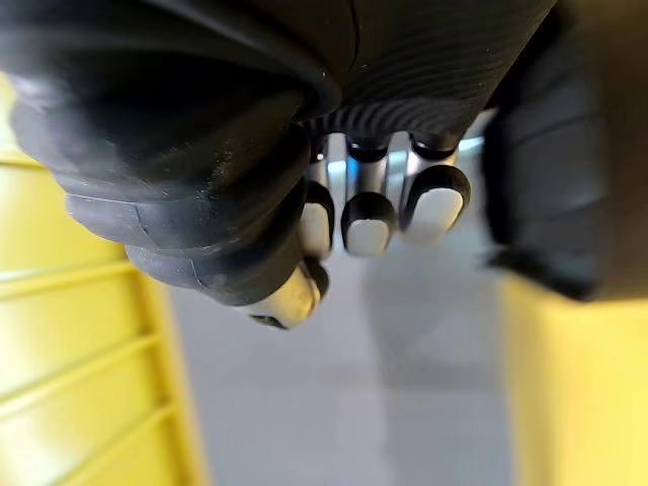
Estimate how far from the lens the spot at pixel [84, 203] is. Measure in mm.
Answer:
61 millimetres, roughly.
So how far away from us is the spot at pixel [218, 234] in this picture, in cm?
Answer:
Around 6.6 centimetres.
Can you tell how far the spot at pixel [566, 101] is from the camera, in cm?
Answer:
Approximately 15.8 centimetres.
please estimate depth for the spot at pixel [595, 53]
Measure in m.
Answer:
Estimated at 0.142 metres.
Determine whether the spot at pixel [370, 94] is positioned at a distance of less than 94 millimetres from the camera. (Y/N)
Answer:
Y
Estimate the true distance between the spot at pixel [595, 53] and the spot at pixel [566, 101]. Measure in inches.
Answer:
Approximately 0.9 inches.
